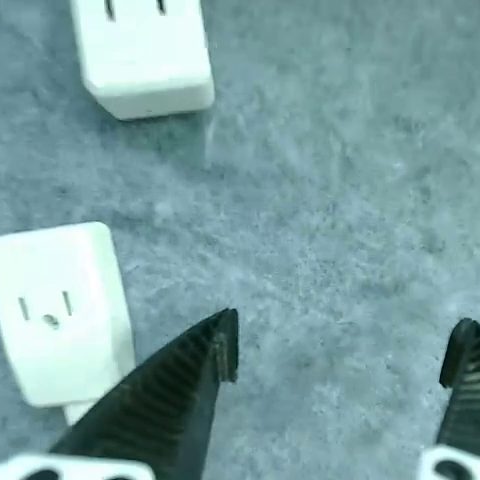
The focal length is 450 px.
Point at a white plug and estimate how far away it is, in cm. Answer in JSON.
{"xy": [142, 50], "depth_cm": 10.1}
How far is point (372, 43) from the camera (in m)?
0.125
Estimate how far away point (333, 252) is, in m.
0.135
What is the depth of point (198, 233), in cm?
13.3
